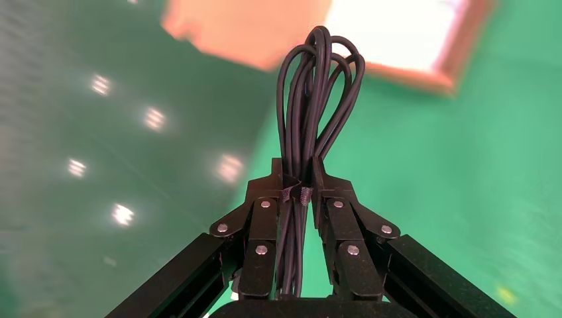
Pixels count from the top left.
- distance from camera to the point at (65, 114)?
- 62.3 cm
- Give the depth of the point at (242, 118) relative to the camera.
- 43.6 cm
- Not the pixel distance, the real one: how far is the point at (154, 248) from the point at (531, 45)?
- 59.1 cm
